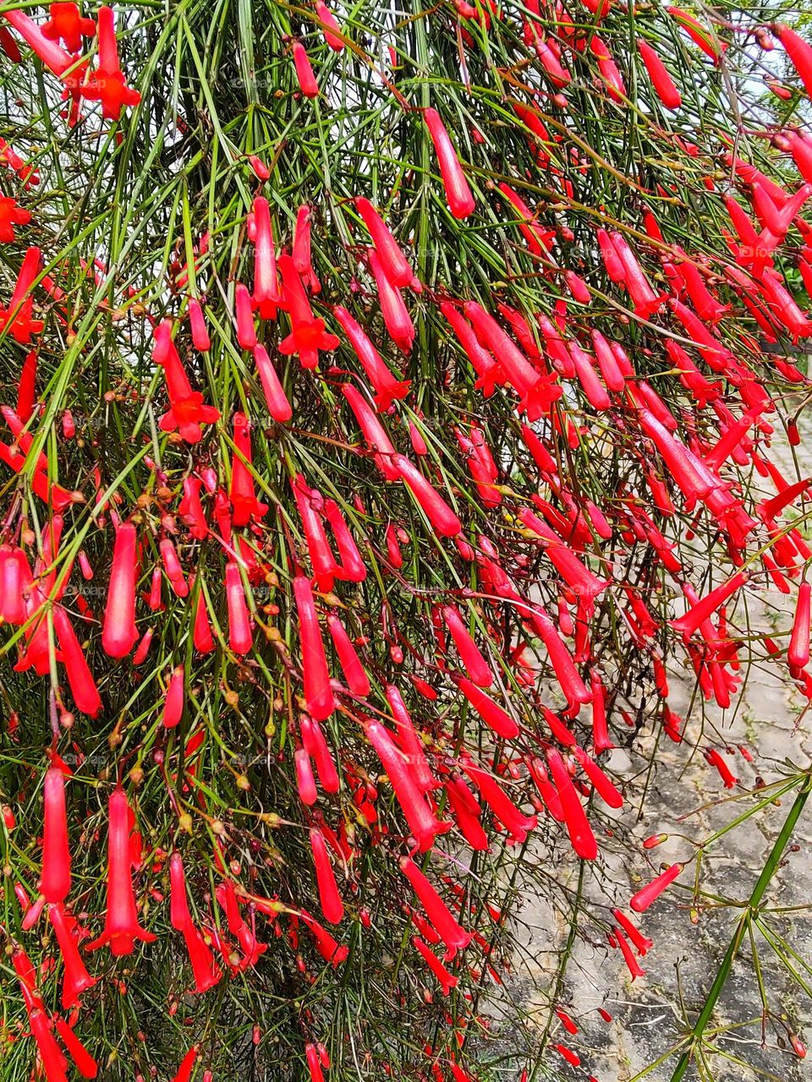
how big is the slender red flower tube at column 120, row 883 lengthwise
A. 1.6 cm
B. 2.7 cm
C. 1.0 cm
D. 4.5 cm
B
